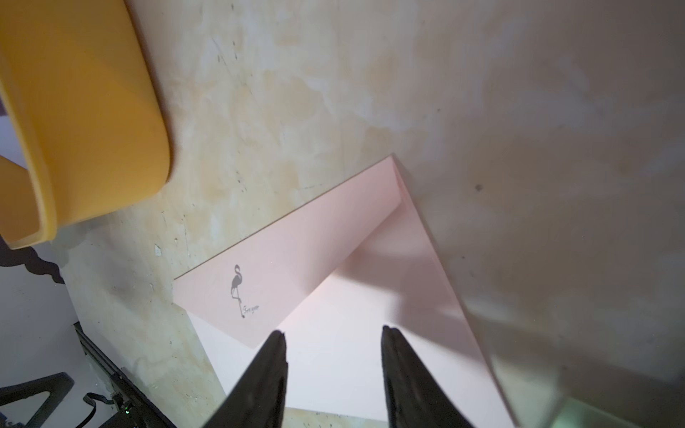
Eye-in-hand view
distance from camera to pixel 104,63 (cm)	12.1
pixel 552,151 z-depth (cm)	6.9
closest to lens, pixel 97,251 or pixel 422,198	pixel 422,198
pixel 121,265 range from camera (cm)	28.0
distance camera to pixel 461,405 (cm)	10.3
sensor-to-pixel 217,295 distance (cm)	18.4
